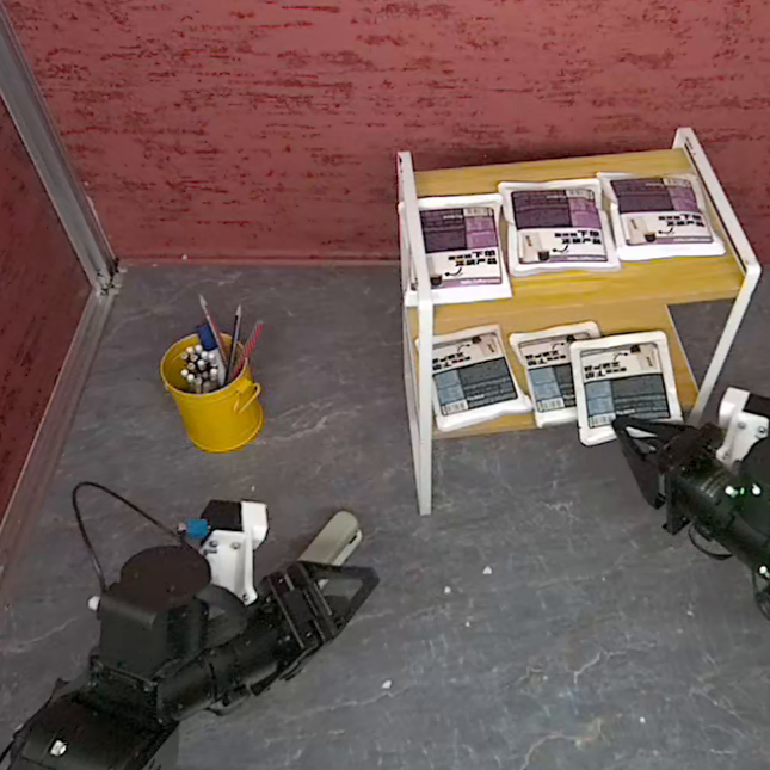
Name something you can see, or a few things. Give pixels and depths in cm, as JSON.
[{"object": "pens in bucket", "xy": [213, 359], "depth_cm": 100.0}]
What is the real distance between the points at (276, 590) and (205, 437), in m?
0.442
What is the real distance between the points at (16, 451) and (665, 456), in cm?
80.3
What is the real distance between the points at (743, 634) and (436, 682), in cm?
32.3
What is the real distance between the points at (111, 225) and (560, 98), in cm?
65.3
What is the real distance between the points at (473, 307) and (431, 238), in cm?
8.3
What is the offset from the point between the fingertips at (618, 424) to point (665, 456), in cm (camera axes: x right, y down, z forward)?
2.3, 1.8, -10.2
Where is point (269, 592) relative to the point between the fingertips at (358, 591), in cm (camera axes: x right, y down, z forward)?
-5.5, -2.4, -9.0
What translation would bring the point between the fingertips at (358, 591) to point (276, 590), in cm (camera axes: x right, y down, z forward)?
-4.9, -2.7, -9.3
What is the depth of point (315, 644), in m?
0.636
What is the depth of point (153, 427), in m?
1.055
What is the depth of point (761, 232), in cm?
123.6
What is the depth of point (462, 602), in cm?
92.0
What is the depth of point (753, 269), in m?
0.739
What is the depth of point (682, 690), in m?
0.868
